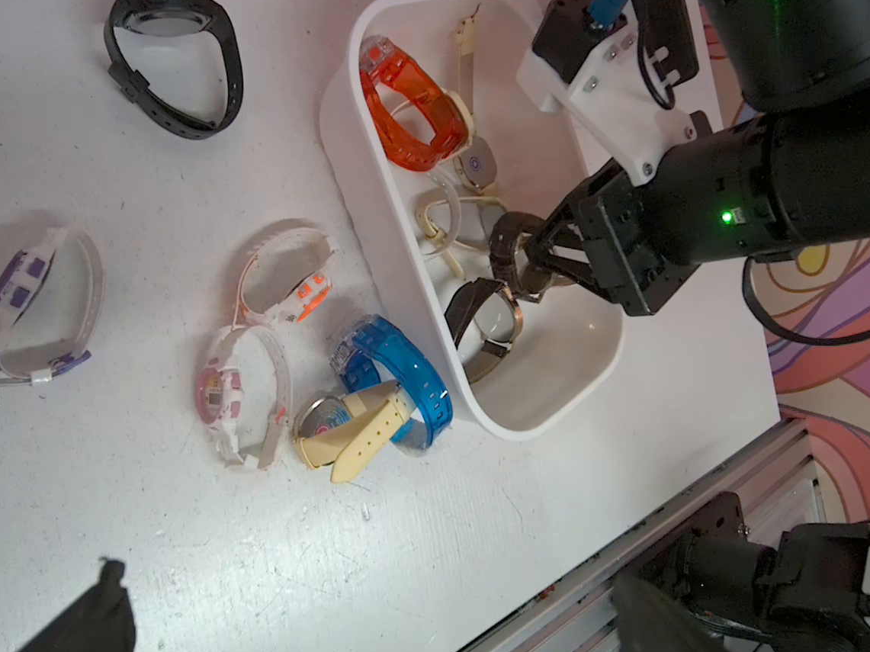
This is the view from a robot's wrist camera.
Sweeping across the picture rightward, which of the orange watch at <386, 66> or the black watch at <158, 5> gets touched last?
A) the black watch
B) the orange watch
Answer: B)
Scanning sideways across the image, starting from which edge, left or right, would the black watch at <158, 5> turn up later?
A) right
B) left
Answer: A)
